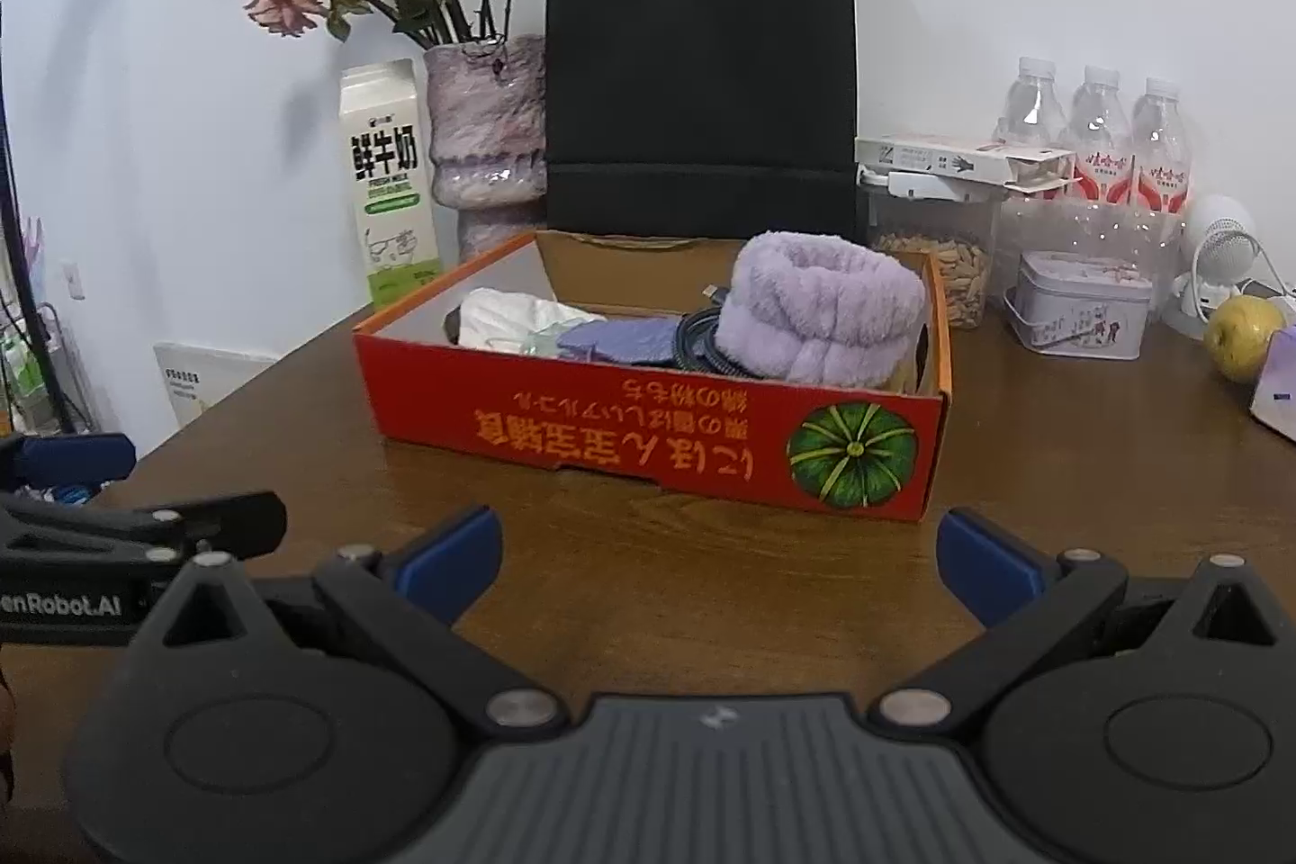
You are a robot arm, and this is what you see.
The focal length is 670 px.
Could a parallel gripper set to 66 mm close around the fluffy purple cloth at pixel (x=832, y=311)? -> No.
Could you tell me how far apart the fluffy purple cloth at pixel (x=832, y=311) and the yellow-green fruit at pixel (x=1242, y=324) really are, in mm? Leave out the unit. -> 362
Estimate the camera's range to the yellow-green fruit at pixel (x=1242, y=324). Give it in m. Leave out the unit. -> 0.391
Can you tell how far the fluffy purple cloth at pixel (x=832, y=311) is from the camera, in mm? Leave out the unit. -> 279
